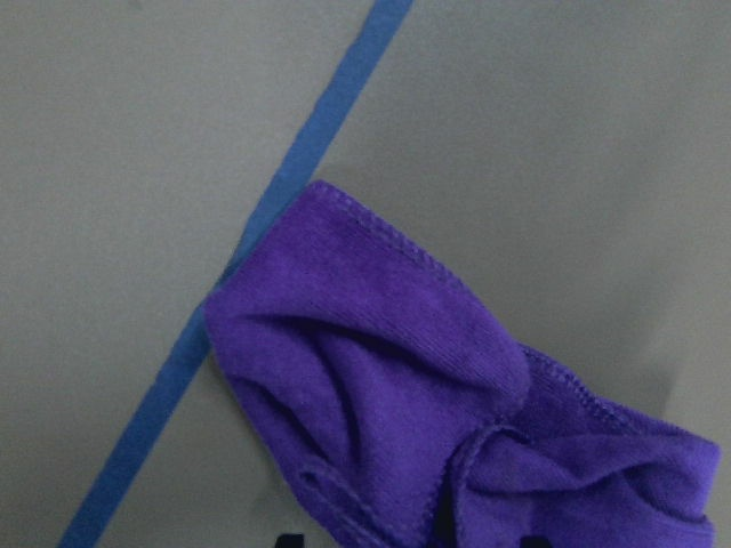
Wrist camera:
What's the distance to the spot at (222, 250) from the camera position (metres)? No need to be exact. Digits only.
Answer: 0.16
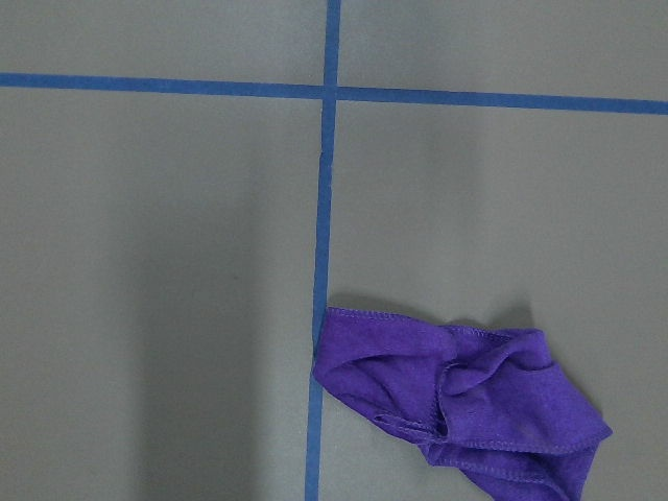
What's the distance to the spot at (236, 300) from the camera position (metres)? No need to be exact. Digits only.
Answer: 0.35
